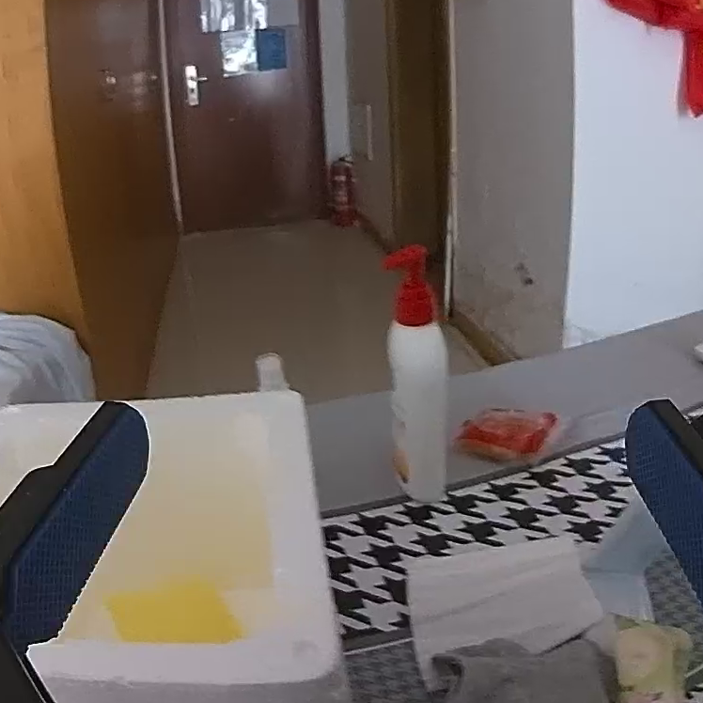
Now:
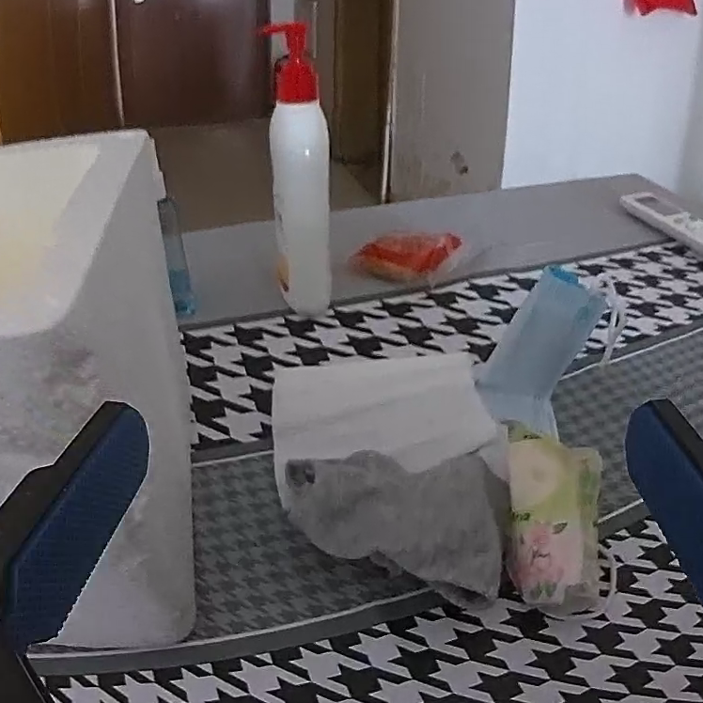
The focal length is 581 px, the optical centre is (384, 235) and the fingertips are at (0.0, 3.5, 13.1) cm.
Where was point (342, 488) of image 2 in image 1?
[486, 680]
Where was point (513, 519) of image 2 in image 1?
[620, 689]
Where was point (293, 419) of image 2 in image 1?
[429, 611]
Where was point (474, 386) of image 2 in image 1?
[581, 572]
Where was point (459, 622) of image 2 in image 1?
out of view
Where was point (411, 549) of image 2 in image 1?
out of view
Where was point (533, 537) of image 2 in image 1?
out of view
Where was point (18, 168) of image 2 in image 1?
[186, 427]
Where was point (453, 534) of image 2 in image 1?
out of view
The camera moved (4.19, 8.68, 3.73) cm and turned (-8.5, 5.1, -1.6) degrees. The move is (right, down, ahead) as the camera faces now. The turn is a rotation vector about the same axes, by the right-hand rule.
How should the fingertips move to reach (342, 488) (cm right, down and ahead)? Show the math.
In image 1: (486, 680)
Lens distortion: too large to triangulate
Estimated depth ≈ 23.0 cm
Right of the camera ≈ -1.8 cm
Down from the camera ≈ 10.7 cm
From the fingertips = (right, down, depth) - fingertips = (-1.8, 10.7, 23.0) - (0.0, 3.5, 13.1) = (-1.8, 7.2, 9.9) cm
If I closed now, would that point be between the fingertips? no
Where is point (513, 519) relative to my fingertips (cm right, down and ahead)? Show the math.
In image 1: (620, 689)
Lens distortion: too large to triangulate
Estimated depth ≈ 22.2 cm
Right of the camera ≈ 5.5 cm
Down from the camera ≈ 12.1 cm
From the fingertips = (right, down, depth) - fingertips = (5.5, 12.1, 22.2) - (0.0, 3.5, 13.1) = (5.5, 8.6, 9.1) cm
If I closed now, would that point be between the fingertips? no
